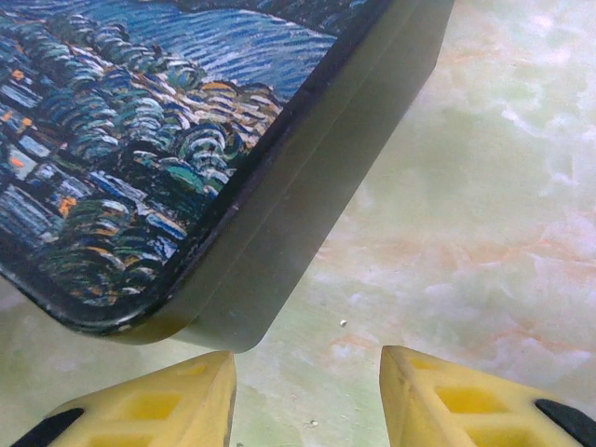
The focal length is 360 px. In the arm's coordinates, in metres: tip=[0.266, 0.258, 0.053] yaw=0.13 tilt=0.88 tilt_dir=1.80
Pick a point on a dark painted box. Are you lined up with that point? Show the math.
Dark painted box: at (189, 142)
Where the gripper would land if it went straight down: (321, 373)
Offset right in the image ≈ -0.016 m
Offset up in the image ≈ 0.038 m
Image right, in the arm's axes = (cos(yaw), sin(yaw)) = (cos(0.13), sin(0.13)) = (0.992, 0.130)
Image up, in the arm's axes = (-sin(yaw), cos(yaw)) = (-0.130, 0.992)
Move = offset right · image right + offset up · image up = -0.016 · (0.992, 0.130) + 0.038 · (-0.130, 0.992) = (-0.021, 0.036) m
New position = tip + move = (0.266, 0.258) + (-0.021, 0.036) = (0.245, 0.294) m
Length of the move = √((-0.021)² + 0.036²) = 0.042 m
Lined up (within 0.02 m)? 0.042 ≥ 0.02, so no
